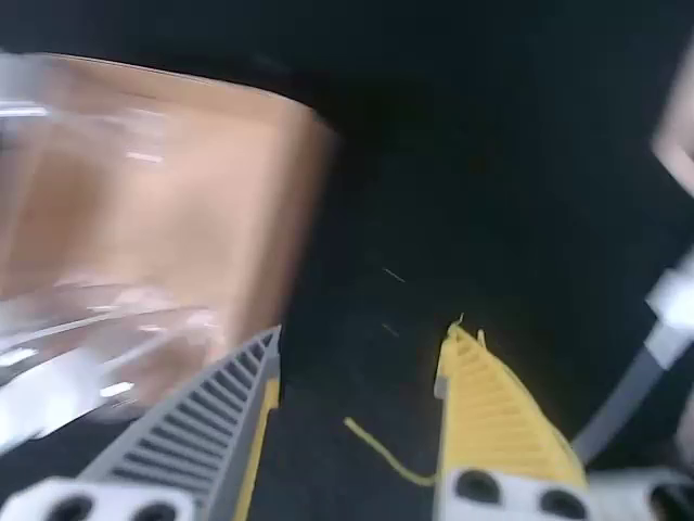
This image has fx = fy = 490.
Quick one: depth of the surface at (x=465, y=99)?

25.3 cm, roughly.

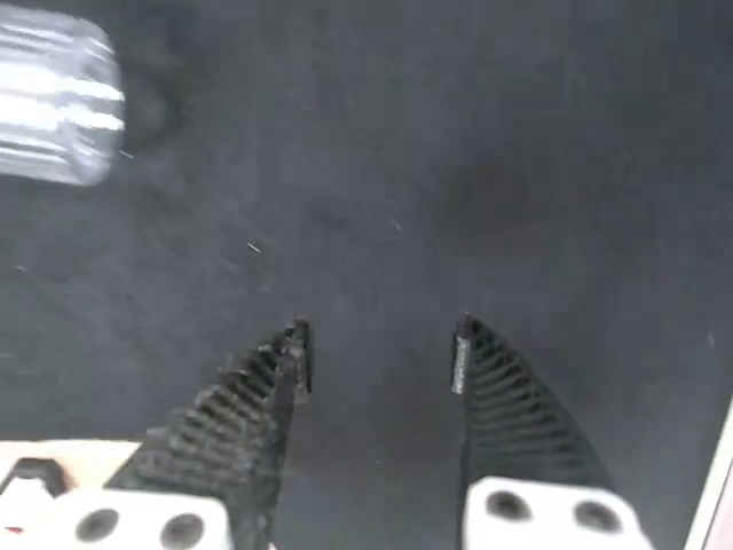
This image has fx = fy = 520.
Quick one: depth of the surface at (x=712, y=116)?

17.5 cm, roughly.

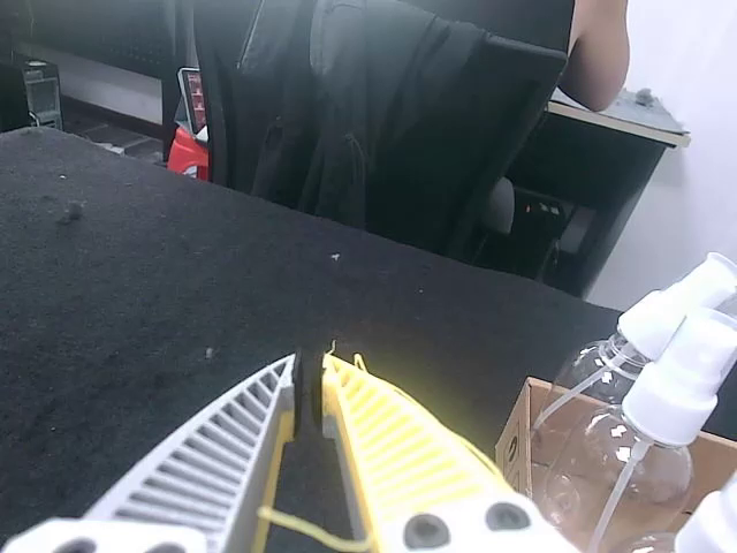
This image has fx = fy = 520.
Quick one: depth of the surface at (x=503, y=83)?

61.2 cm, roughly.

